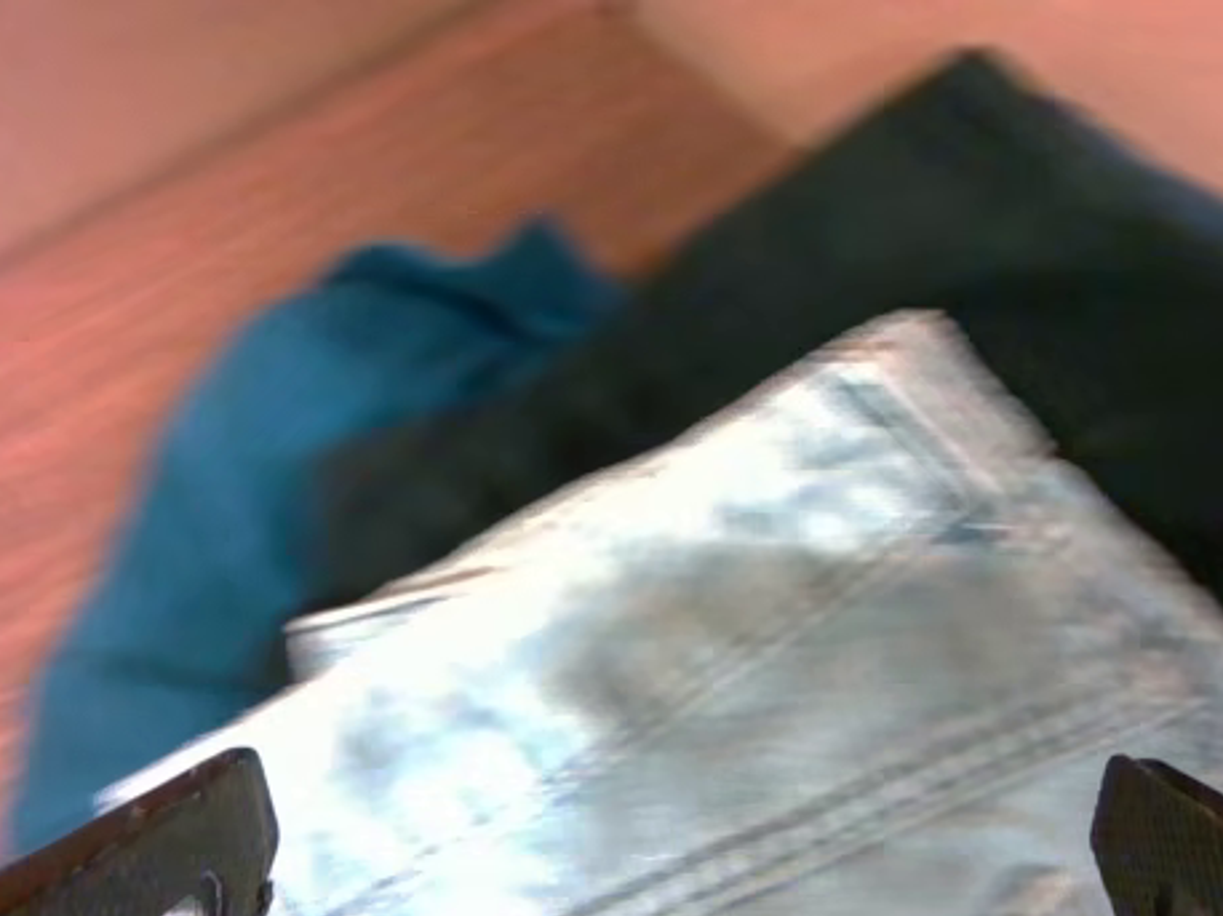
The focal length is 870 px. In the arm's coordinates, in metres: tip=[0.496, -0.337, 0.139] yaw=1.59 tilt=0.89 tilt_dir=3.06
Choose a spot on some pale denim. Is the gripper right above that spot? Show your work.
Pale denim: pixel (722, 730)
Going straight down, the gripper lands at: (658, 834)
Offset right in the image ~ 0.010 m
Offset up in the image ~ 0.018 m
Image right, in the arm's axes = (cos(yaw), sin(yaw)) = (cos(1.59), sin(1.59)) = (-0.019, 1.000)
Image up, in the arm's axes = (-sin(yaw), cos(yaw)) = (-1.000, -0.019)
Move = offset right * image right + offset up * image up = 0.010 * (-0.019, 1.000) + 0.018 * (-1.000, -0.019) = (-0.018, 0.010) m
Target = tip + move = (0.496, -0.337) + (-0.018, 0.010) = (0.478, -0.327) m
Distance to move = sqrt((-0.018)**2 + 0.010**2) = 0.021 m
Lined up (within 0.02 m)? 0.021 >= 0.02, so no
